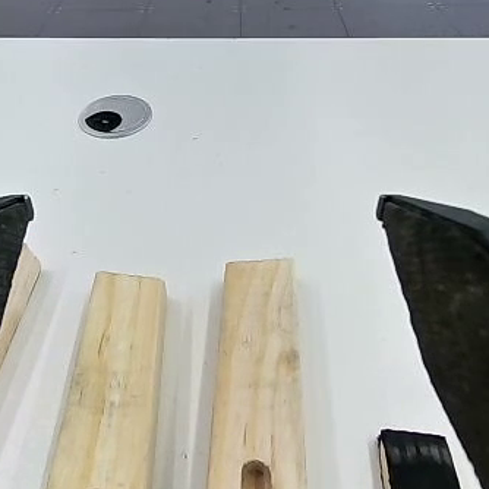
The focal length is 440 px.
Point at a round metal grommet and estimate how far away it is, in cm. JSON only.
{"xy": [114, 116], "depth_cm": 35.9}
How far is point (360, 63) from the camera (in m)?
0.406
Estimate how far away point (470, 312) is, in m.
0.068
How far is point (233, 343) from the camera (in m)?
0.196
